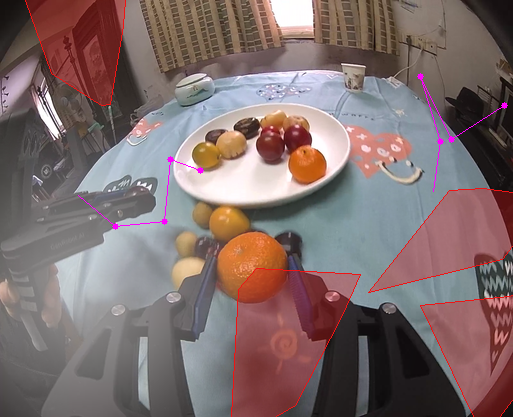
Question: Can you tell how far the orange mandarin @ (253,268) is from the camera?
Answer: Around 0.10 meters.

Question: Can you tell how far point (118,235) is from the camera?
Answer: Around 0.24 meters.

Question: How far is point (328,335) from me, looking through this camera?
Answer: Around 0.06 meters.

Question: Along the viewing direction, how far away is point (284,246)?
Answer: Around 0.17 meters.

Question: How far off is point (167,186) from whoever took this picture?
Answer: Around 0.29 meters.

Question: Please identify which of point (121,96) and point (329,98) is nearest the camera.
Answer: Point (329,98).

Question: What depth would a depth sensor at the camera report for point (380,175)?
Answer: Around 0.22 meters.

